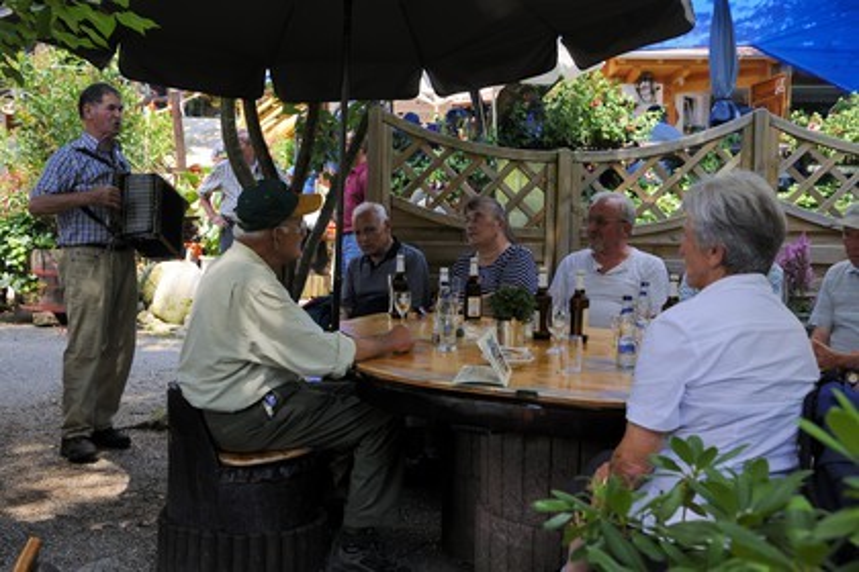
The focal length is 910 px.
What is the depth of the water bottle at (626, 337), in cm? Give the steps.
Endpoints: (626, 296), (626, 369)
Actual size: about 22.6 cm
Apparent size = 369 - 296 = 73 px
Distance = focal length * actual size / apparent size = 910 * 22.6 / 73 = 281.7 cm
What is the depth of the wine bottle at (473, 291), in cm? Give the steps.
Endpoints: (473, 256), (473, 319)
Actual size: about 27.0 cm
Apparent size = 319 - 256 = 63 px
Distance = focal length * actual size / apparent size = 910 * 27.0 / 63 = 390.0 cm
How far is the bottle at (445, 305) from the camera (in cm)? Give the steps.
Endpoints: (445, 266), (438, 343)
Actual size: about 25.9 cm
Apparent size = sqrt((445 - 438)^2 + (343 - 266)^2) = 77 px
Distance = focal length * actual size / apparent size = 910 * 25.9 / 77 = 306.1 cm
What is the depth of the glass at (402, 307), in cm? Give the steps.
Endpoints: (401, 291), (402, 320)
Actual size: about 11.3 cm
Apparent size = sqrt((402 - 401)^2 + (320 - 291)^2) = 29 px
Distance = focal length * actual size / apparent size = 910 * 11.3 / 29 = 354.6 cm
